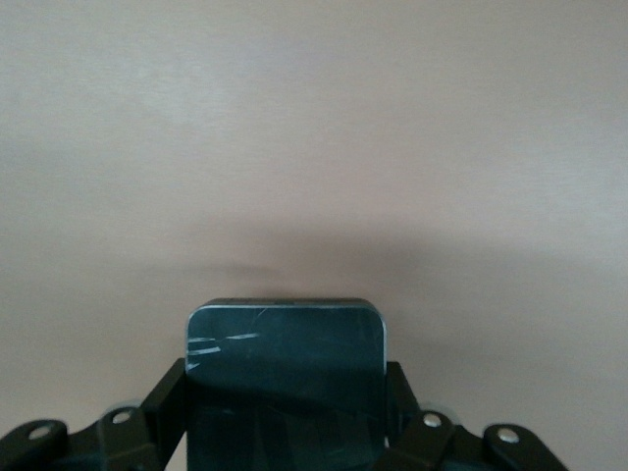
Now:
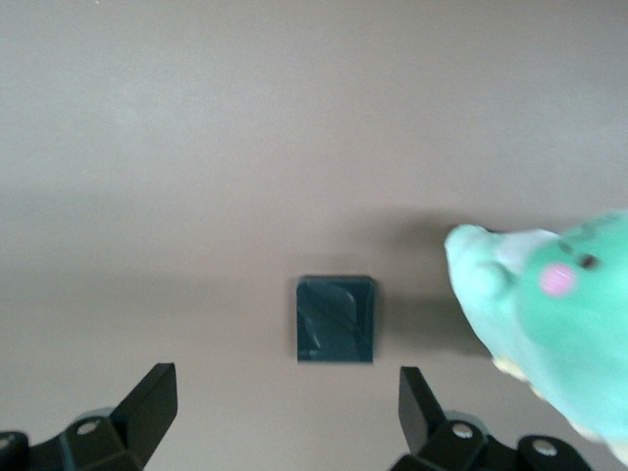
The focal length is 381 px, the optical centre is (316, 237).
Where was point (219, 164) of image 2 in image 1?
[583, 208]
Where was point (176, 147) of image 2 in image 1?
[521, 168]
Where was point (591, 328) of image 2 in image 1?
out of view
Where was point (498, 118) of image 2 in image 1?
out of view
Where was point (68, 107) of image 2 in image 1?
[352, 64]
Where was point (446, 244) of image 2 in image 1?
out of view
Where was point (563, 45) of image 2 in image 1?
out of view
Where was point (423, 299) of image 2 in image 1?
out of view
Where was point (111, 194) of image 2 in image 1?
[386, 228]
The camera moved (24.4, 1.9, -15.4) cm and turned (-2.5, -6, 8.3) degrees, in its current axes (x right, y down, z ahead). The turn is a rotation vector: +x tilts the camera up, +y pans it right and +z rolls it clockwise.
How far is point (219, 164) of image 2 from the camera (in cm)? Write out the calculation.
In image 1: (583, 208)
Lens distortion: small
Without the rotation = (583, 208) rotated by (2.5, 6, -8.3) degrees = (640, 143)
Shift in x = 640 - 219 = 421 px
Pixels from centre = 640 - 316 = 324 px
Depth = (focal length · move right - pixels from centre · move ahead) / shift = (381 · 24.4 - 324 · (-15.4)) / 421 = (9296.4 - (-4989.6)) / 421 = 14286 / 421 = 33.9 cm
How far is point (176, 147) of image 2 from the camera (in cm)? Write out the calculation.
In image 1: (521, 168)
Lens distortion: small
Without the rotation = (521, 168) rotated by (2.5, 6, -8.3) degrees = (564, 111)
Shift in x = 564 - 176 = 388 px
Pixels from centre = 564 - 316 = 248 px
Depth = (focal length · move right - pixels from centre · move ahead) / shift = (381 · 24.4 - 248 · (-15.4)) / 388 = (9296.4 - (-3819.2)) / 388 = 13115.6 / 388 = 33.8 cm
